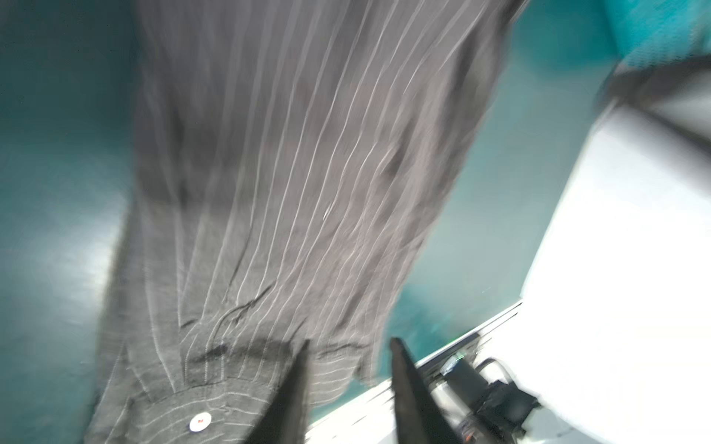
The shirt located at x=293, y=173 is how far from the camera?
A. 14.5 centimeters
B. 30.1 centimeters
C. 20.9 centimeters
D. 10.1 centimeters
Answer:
A
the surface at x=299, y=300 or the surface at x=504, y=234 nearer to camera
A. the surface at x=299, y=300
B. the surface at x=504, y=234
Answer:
A
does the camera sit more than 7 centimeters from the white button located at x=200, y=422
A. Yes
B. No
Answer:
A
